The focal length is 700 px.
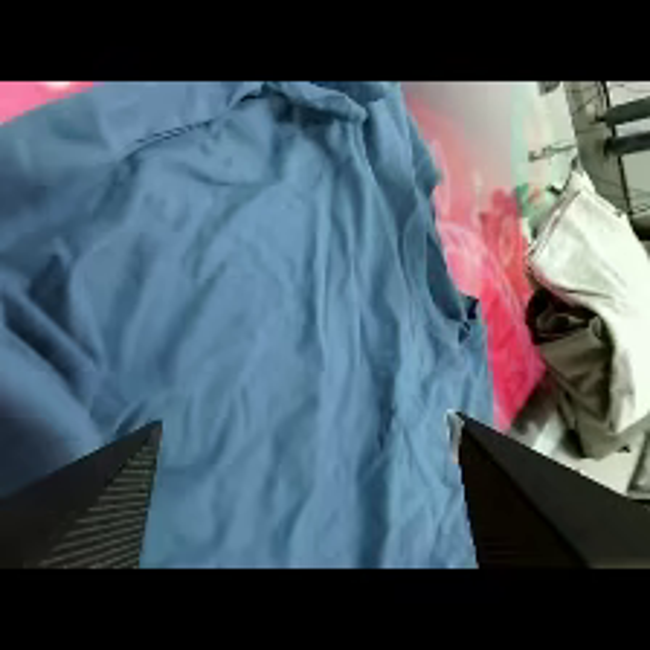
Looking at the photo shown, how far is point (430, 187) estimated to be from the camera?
657 mm

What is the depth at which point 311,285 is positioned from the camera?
19.65 inches

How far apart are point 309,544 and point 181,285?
0.199 meters

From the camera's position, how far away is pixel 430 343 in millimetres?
640

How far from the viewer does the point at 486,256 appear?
755 mm

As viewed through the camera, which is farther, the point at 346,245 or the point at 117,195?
the point at 346,245

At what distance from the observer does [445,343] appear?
0.664 m

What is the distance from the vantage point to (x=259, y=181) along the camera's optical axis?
465 millimetres

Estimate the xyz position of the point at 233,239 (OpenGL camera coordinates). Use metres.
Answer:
(-0.044, 0.061, -0.439)

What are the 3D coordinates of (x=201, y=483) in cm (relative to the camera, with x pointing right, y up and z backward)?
(-5.8, -8.4, -40.0)

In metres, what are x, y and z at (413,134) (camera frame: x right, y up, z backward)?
(0.101, 0.184, -0.638)

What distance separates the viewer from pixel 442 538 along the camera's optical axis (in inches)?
24.79

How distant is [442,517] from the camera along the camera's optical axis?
24.68 inches

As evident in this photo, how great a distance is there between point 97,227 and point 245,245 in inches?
4.38

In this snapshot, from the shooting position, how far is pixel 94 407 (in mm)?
350

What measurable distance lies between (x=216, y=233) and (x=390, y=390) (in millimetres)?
218

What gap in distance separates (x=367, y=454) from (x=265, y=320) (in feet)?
0.491

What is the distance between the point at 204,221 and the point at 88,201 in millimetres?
81

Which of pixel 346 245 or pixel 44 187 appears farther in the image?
pixel 346 245

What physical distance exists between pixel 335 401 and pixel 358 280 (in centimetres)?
10.1
